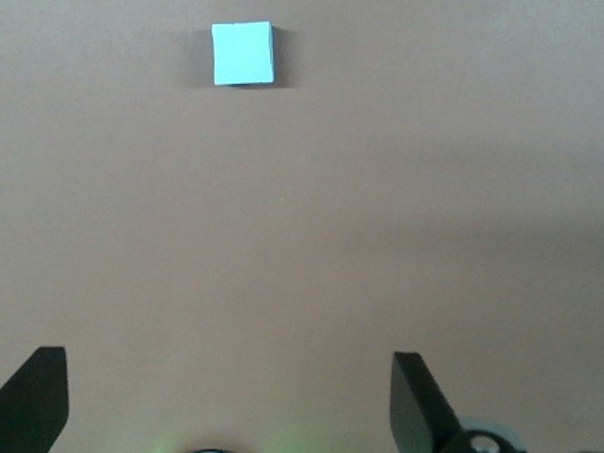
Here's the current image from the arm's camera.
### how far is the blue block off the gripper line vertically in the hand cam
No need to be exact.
Up by 150 mm.

